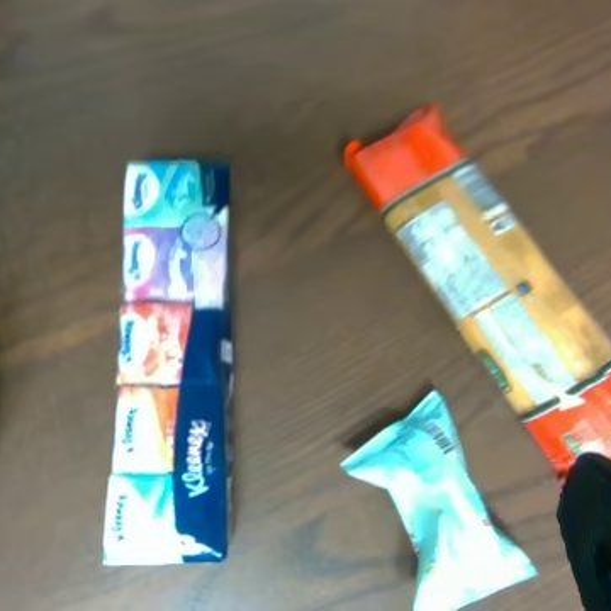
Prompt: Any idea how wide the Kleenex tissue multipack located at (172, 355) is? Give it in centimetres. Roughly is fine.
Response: 7 cm.

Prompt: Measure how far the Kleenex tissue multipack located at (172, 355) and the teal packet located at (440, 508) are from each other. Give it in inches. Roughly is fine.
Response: 8 in.

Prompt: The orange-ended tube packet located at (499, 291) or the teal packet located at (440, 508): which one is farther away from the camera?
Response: The orange-ended tube packet.

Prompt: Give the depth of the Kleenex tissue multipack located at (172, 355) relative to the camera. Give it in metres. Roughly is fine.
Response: 0.35 m.

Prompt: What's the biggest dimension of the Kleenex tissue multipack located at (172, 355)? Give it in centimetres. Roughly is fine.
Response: 26 cm.

